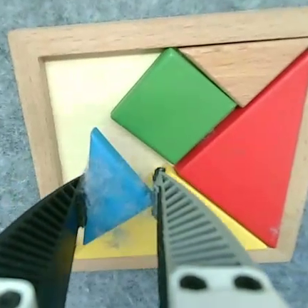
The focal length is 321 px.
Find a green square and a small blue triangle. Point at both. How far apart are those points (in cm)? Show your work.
Green square: pixel (172, 105), depth ≈ 12.5 cm
Small blue triangle: pixel (115, 190), depth ≈ 11.5 cm
Offset in the image plane ≈ 3.9 cm
Depth offset = 12.5 - 11.5 = 1.0 cm
Total distance = √(offset in the image plane² + depth offset²) = √(3.9² + 1.0²) = 4.0 cm
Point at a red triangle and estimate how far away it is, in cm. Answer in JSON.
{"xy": [251, 159], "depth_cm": 13.4}
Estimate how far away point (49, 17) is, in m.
0.122
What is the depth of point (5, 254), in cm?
8.7
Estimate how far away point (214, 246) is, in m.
0.087
